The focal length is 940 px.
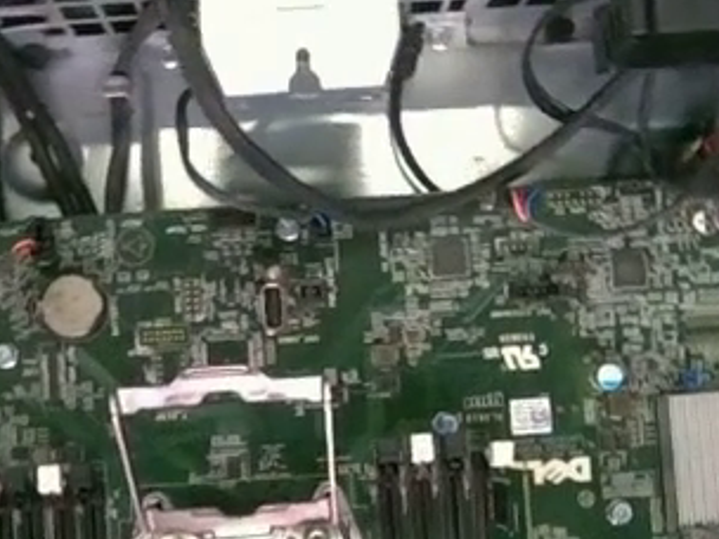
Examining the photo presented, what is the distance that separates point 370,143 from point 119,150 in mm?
86

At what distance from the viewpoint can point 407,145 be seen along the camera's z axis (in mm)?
315

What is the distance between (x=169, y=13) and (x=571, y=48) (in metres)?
0.151

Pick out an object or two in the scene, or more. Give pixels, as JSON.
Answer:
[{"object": "cpu cover", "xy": [221, 391]}]

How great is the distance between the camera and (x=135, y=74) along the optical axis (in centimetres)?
32.6

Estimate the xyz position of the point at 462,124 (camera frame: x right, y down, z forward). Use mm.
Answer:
(35, -49, 329)

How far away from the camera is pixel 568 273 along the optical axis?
0.310 m

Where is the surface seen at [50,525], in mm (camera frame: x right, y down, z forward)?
(-98, 82, 288)

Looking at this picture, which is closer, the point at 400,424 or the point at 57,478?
the point at 57,478

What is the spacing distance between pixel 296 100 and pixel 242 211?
0.258 ft

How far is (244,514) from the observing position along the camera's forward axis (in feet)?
0.960

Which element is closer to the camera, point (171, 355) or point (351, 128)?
point (171, 355)

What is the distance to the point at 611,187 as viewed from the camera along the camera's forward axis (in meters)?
0.315

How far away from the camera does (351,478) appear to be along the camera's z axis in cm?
29.7

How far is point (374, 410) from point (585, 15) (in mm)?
156

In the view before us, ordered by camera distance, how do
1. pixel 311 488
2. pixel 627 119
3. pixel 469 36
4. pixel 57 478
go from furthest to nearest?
pixel 469 36, pixel 627 119, pixel 311 488, pixel 57 478

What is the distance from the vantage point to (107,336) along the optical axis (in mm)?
300

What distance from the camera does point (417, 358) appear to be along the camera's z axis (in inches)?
11.96
